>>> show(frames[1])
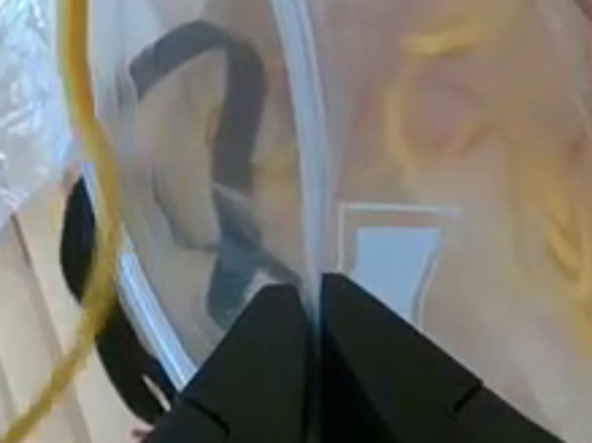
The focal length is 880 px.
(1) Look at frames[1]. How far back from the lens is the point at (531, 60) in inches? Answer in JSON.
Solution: {"estimate_in": 9.5}
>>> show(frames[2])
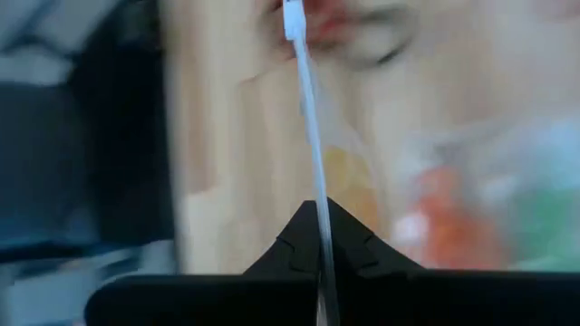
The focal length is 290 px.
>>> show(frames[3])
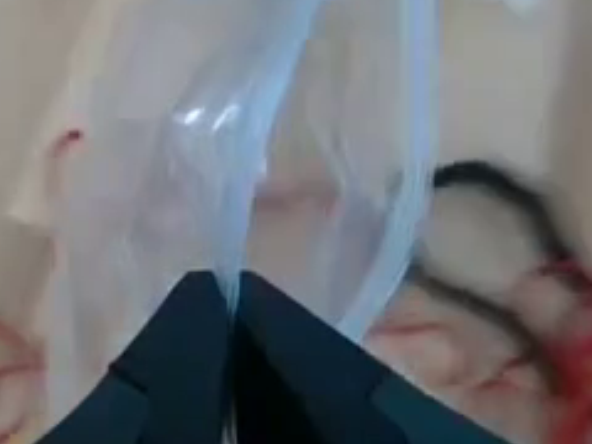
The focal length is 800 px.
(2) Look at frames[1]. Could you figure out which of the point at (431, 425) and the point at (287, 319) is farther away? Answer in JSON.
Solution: {"estimate": "point at (287, 319)"}
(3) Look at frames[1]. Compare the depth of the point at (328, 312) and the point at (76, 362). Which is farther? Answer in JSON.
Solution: {"estimate": "point at (76, 362)"}
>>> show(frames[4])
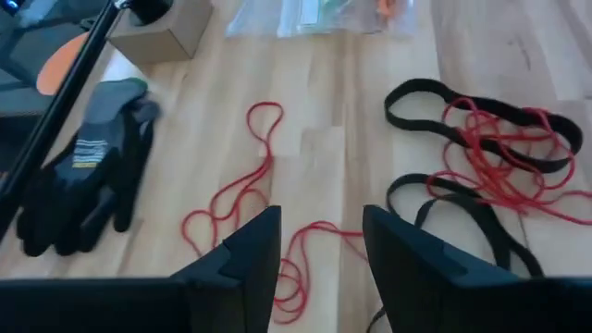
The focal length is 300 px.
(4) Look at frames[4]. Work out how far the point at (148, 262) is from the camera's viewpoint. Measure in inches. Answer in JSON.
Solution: {"estimate_in": 11.3}
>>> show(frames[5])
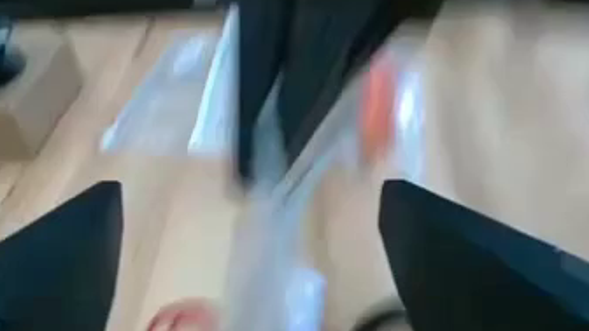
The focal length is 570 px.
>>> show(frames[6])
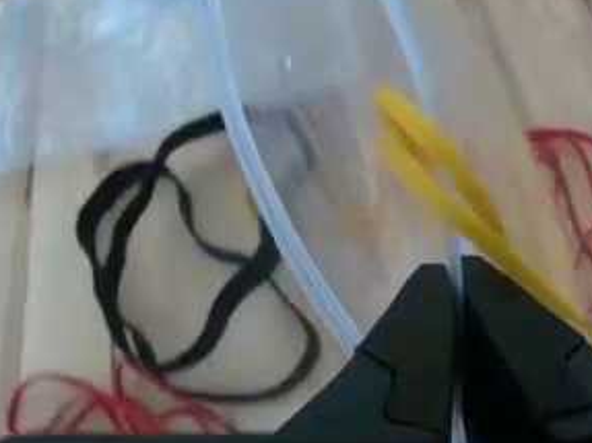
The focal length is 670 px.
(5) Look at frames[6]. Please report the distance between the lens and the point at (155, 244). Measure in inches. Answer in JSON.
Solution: {"estimate_in": 13.5}
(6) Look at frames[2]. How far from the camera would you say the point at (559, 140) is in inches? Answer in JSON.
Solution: {"estimate_in": 9.0}
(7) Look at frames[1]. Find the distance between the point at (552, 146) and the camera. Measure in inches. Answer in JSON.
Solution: {"estimate_in": 9.3}
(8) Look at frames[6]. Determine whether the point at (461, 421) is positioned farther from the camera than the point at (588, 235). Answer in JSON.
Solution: {"estimate": false}
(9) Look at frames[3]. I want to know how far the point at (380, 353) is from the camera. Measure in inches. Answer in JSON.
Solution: {"estimate_in": 11.0}
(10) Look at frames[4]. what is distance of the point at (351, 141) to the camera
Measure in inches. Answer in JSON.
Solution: {"estimate_in": 11.3}
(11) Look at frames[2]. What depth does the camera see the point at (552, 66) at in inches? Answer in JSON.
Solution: {"estimate_in": 9.2}
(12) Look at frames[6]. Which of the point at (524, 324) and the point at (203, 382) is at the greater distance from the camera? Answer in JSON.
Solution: {"estimate": "point at (203, 382)"}
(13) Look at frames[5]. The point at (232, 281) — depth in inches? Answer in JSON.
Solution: {"estimate_in": 13.3}
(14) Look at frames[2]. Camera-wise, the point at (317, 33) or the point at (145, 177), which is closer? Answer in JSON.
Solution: {"estimate": "point at (317, 33)"}
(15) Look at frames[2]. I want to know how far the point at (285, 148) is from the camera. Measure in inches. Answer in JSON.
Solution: {"estimate_in": 12.2}
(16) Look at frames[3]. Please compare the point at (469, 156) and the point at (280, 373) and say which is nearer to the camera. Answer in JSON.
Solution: {"estimate": "point at (280, 373)"}
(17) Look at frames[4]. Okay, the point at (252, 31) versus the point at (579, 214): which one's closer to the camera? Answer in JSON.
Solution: {"estimate": "point at (579, 214)"}
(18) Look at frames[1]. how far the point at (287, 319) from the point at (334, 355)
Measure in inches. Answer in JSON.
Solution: {"estimate_in": 0.3}
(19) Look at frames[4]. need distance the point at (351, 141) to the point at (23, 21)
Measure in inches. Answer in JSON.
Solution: {"estimate_in": 89.1}
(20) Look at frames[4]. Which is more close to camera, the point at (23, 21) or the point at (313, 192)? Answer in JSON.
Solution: {"estimate": "point at (313, 192)"}
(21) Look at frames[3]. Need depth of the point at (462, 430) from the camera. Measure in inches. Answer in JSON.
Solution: {"estimate_in": 2.7}
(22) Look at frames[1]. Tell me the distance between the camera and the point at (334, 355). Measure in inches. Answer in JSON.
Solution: {"estimate_in": 3.3}
